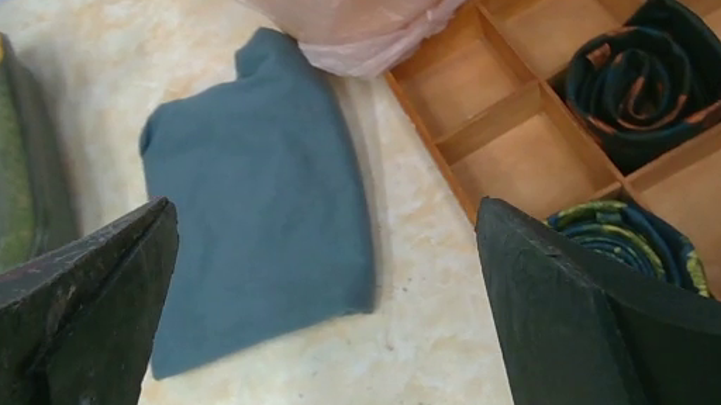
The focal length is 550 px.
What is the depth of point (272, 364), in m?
0.40
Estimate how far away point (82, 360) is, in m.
0.09
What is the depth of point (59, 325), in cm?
8.6
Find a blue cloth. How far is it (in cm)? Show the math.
Position in the image: (251, 156)
Edge pixels: (248, 43), (264, 339)
Size in the image = √((264 - 248)² + (339 - 43)²) = 296 px
Real size ≈ 22.8 cm
Depth = focal length × real size / size in the image = 550 × 22.8 / 296 = 42.4 cm
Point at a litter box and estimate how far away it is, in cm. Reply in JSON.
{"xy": [28, 211], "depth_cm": 46.7}
